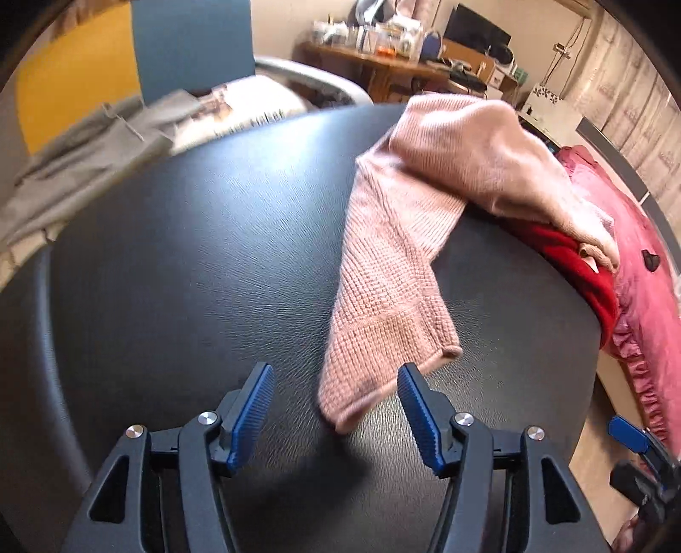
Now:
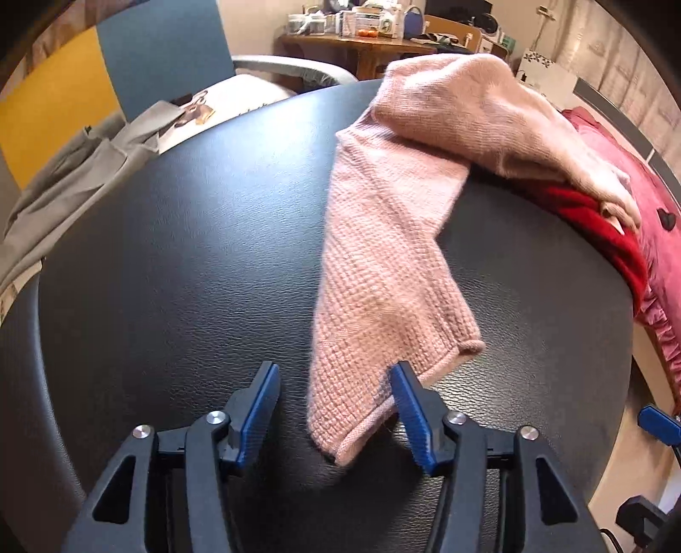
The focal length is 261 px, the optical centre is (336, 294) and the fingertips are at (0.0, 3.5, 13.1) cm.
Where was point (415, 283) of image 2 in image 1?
[413, 296]
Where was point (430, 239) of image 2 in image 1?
[427, 263]
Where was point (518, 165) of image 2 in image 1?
[509, 206]
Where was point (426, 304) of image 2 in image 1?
[420, 313]
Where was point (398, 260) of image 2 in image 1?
[400, 276]
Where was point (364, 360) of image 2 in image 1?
[368, 349]
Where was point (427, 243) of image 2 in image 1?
[424, 267]
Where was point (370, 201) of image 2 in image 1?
[382, 226]
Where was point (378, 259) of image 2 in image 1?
[385, 274]
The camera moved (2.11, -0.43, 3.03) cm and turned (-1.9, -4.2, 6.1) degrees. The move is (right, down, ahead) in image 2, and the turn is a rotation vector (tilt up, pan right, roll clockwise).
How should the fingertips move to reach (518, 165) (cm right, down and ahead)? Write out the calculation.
Match in image 1: (509, 206)
Lens distortion: too large to triangulate
Estimated depth ≈ 19.6 cm
Right of the camera ≈ 18.8 cm
Down from the camera ≈ -13.3 cm
Offset = (right, down, depth) - fingertips = (18.8, -13.3, 19.6) - (0.0, 3.5, 13.1) = (18.8, -16.8, 6.5) cm
Would closing now pinch that exact spot? no
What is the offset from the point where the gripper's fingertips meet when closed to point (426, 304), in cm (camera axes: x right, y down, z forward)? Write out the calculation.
Match in image 1: (420, 313)
Lens distortion: small
Corrected for the turn = (420, 313) rotated by (1.9, 4.2, -6.1) degrees = (443, 294)
Shift in x = 443 - 426 = 17 px
Pixels from centre = 443 - 336 = 107 px
Depth = (focal length × move right - pixels from centre × move ahead) / shift = (261 × 2.11 - 107 × 3.03) / 17 = (550.71 - 324.21) / 17 = 226.5 / 17 = 13.3 cm
Right of the camera ≈ 4.8 cm
Down from the camera ≈ 0.5 cm
Offset = (right, down, depth) - fingertips = (4.8, 0.5, 13.3) - (0.0, 3.5, 13.1) = (4.8, -3.0, 0.2) cm
Would closing now pinch that exact spot? no
